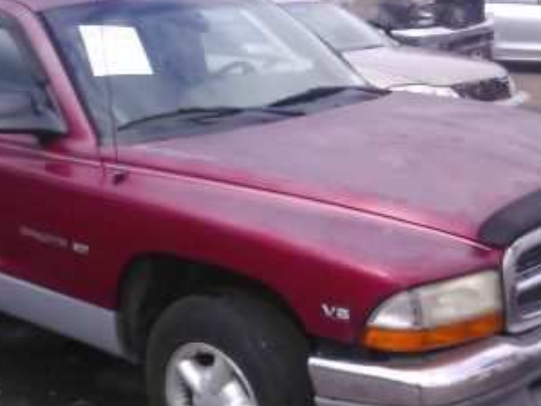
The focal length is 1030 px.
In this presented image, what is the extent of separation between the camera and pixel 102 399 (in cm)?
458

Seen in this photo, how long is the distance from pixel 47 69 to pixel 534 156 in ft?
6.21

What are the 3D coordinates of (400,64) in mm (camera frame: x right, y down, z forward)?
(1095, -1172, 8865)

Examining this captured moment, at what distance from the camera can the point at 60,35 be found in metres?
4.17

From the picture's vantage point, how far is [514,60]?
51.5 ft

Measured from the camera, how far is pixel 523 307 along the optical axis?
10.9ft

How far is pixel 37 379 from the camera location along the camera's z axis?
15.8ft

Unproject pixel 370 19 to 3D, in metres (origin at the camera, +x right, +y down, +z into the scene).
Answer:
(1.10, -2.06, 11.70)

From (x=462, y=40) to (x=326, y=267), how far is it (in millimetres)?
8892

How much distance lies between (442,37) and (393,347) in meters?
8.66

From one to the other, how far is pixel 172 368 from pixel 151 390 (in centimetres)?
16

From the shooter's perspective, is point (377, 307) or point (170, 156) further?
point (170, 156)

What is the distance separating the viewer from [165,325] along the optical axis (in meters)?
3.64

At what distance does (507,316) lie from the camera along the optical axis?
10.5 ft

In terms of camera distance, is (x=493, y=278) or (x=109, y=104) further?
(x=109, y=104)

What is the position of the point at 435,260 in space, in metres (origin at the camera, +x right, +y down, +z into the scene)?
(0.49, 0.17, 3.10)

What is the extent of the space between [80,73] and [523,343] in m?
1.98

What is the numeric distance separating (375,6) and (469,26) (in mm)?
1072

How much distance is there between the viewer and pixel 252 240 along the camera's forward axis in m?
3.29

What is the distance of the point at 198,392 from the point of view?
3.61 metres

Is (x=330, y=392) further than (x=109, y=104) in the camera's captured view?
No
